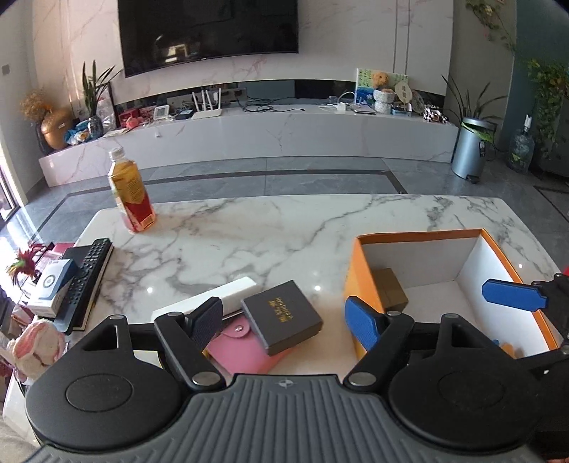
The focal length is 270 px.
### How far does the point at (476, 189) lie from the point of view of this shot? A rough figure will do.
1444 mm

### What's the depth of the point at (365, 157) in this frame? A rough figure will do.
1650 mm

### Between the point at (248, 257) and the point at (241, 204), what's closest to the camera?
the point at (248, 257)

### How far off is the point at (290, 88) from whoever took this picture? A rough figure will do.
1534 mm

